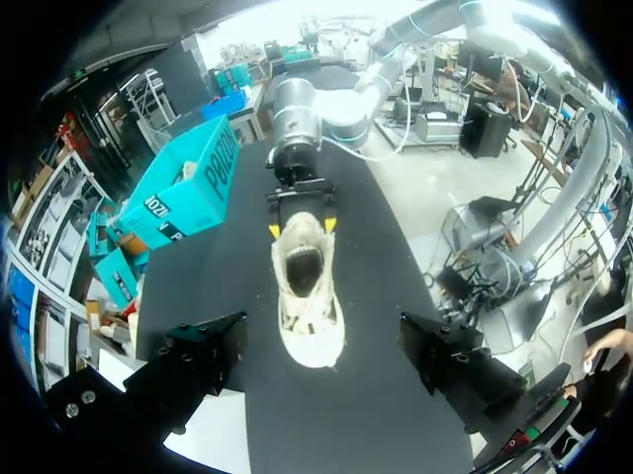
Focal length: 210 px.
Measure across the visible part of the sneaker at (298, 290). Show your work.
Physical size ~ 7.5 cm
Edges: (279, 293), (334, 287)
Size in the image = sqrt((334 - 279)**2 + (293 - 287)**2) = 55 px
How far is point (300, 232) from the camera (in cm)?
39.1
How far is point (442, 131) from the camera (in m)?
1.519
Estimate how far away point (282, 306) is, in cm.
28.0
